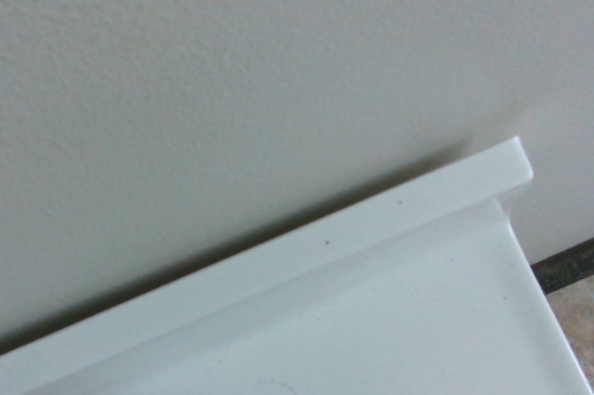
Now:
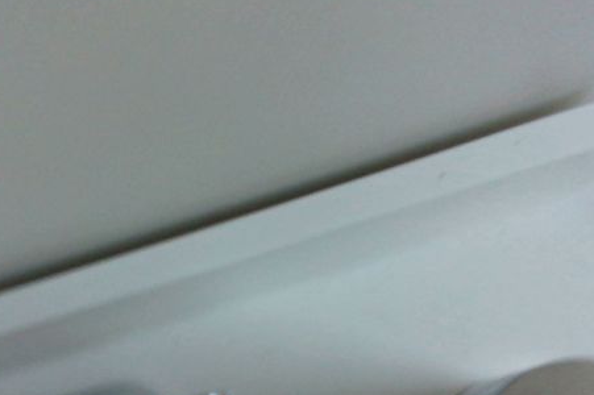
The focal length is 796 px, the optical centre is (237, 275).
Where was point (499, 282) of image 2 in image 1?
[398, 340]
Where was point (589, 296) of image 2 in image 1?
[488, 347]
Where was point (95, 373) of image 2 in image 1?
out of view
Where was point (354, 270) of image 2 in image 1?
[250, 341]
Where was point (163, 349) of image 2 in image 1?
out of view
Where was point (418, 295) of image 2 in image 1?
[317, 361]
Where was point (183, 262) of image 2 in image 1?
[62, 359]
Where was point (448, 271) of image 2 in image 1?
[345, 334]
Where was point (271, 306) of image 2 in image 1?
[167, 387]
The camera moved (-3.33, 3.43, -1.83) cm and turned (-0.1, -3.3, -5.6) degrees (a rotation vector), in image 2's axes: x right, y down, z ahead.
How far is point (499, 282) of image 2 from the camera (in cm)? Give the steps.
In image 1: (398, 340)
Lens distortion: small
With the camera's turn undone = (398, 340) rotated by (0.1, 3.3, 5.6) degrees = (439, 357)
Parallax in y = 357 - 282 = 75 px
Pixels from centre = 357 - 275 = 82 px
Depth = (focal length * move down - pixels from centre * move ahead) / parallax = (796 * 3.43 - 82 * (-1.83)) / 75 = (2730.28 - (-150.06)) / 75 = 2880.34 / 75 = 38.4 cm
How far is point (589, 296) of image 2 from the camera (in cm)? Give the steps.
In image 1: (488, 347)
Lens distortion: small
With the camera's turn undone = (488, 347) rotated by (0.1, 3.3, 5.6) degrees = (531, 374)
Parallax in y = 374 - 296 = 78 px
Pixels from centre = 374 - 275 = 99 px
Depth = (focal length * move down - pixels from centre * move ahead) / parallax = (796 * 3.43 - 99 * (-1.83)) / 78 = (2730.28 - (-181.17)) / 78 = 2911.45 / 78 = 37.3 cm
